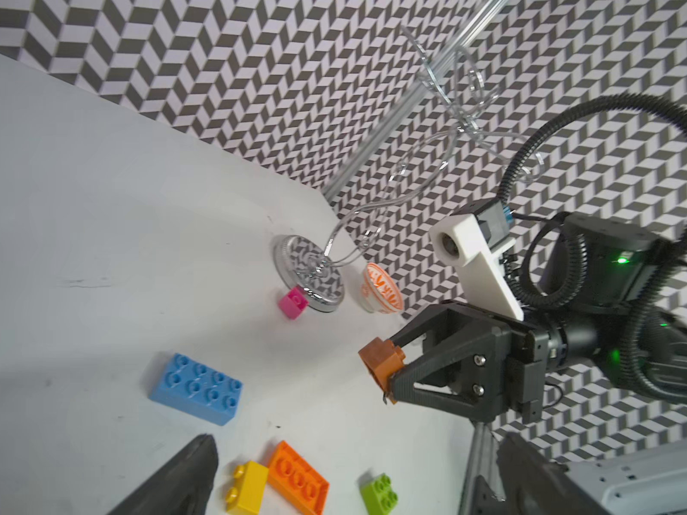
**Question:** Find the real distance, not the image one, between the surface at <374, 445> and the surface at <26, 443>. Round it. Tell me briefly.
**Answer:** About 33 centimeters.

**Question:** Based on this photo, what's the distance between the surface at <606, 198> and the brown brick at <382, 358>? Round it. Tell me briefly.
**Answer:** I'd say 66 centimeters.

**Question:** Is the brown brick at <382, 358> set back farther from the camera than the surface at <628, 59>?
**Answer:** No

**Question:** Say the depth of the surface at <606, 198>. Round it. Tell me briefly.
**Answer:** Roughly 59 centimeters from the viewpoint.

